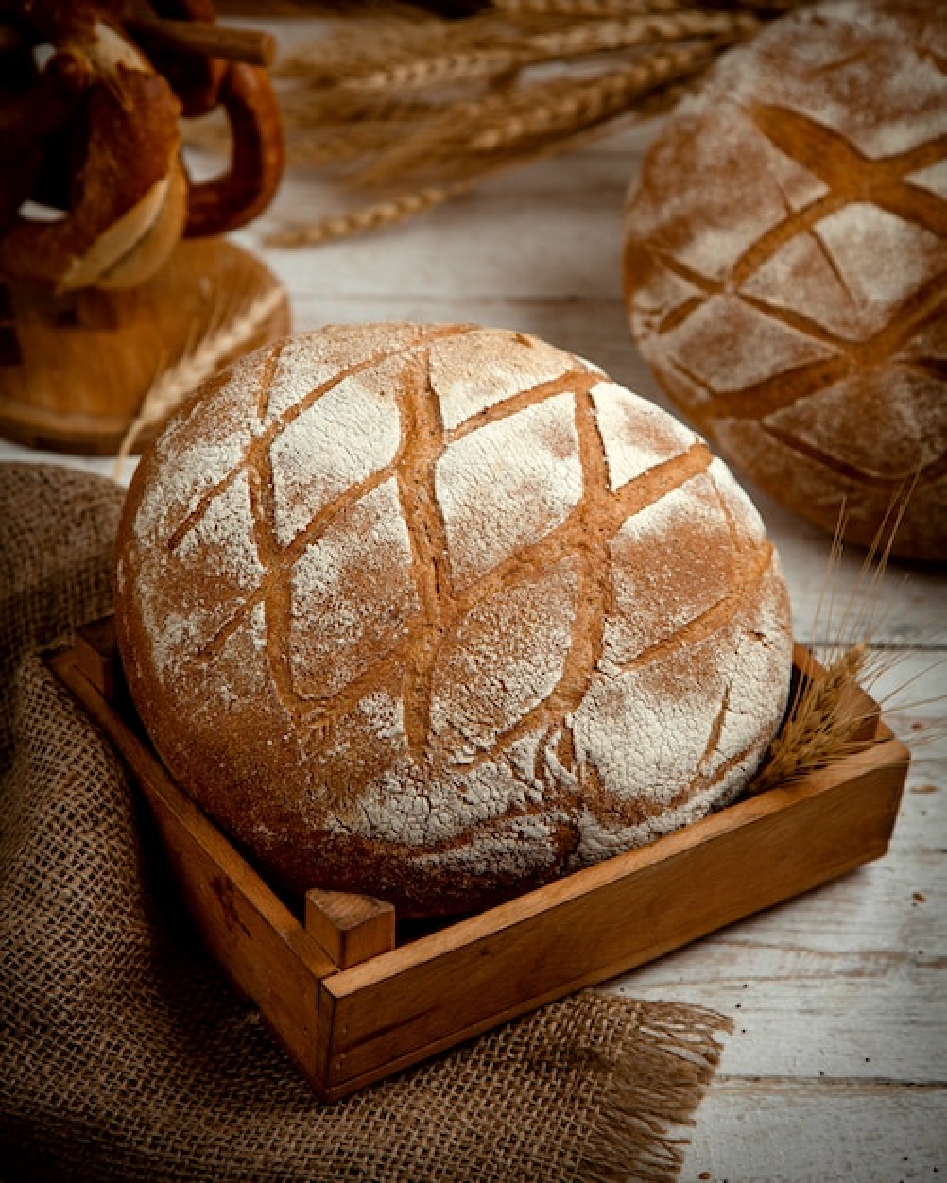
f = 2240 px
Between the round bread loaf near (445, 613) and the dried wheat bundle near (845, 669), the distance is 6 inches.
In camera coordinates, the dried wheat bundle near (845, 669) has a depth of 30 inches.
From the lens, the round bread loaf near (445, 613) is about 28 inches away.
